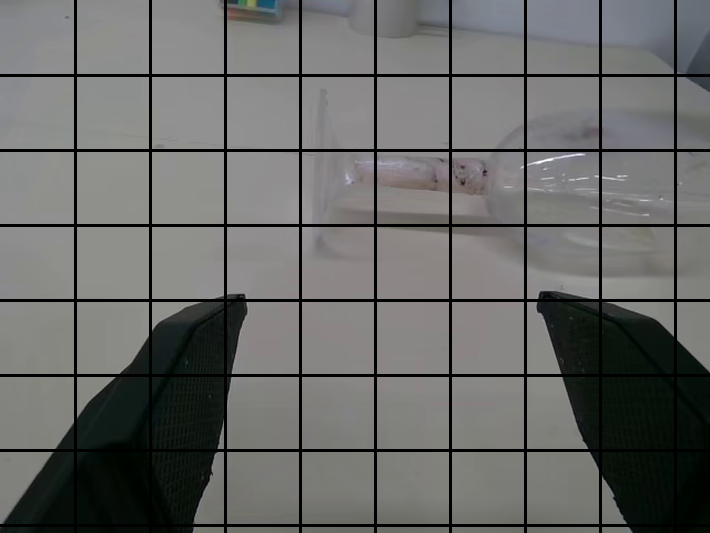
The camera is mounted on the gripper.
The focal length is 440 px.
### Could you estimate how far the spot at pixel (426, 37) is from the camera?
Estimated at 563 mm.

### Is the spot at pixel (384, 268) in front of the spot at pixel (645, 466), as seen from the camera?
No.

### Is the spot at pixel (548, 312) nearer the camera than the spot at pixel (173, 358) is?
No.

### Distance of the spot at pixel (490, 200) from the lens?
221 mm.

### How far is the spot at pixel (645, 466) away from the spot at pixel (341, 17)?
About 629 mm apart.

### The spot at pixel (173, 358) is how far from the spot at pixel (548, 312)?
roughly 79 mm

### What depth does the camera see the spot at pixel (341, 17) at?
That's 579 mm.

